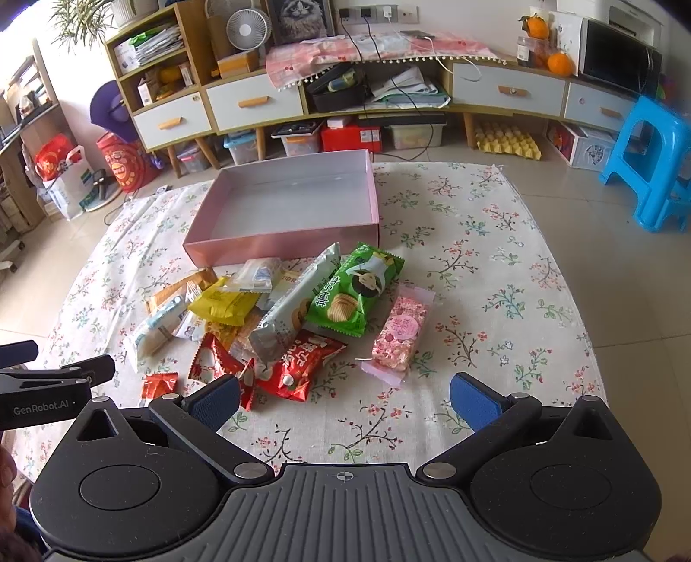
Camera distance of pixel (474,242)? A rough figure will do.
36 cm
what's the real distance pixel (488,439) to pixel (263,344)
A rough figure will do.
22 cm
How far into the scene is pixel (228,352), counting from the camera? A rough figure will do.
29 cm
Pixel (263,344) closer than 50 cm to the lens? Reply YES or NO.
YES
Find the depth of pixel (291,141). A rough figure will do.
111 cm
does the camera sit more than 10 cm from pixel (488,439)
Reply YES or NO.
NO
